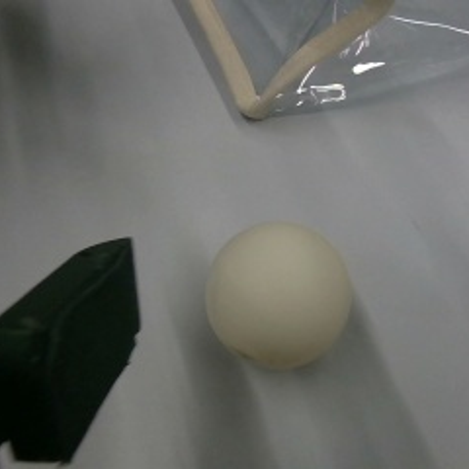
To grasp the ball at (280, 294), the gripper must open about 3.8 centimetres.
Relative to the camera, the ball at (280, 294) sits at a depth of 10.1 centimetres.
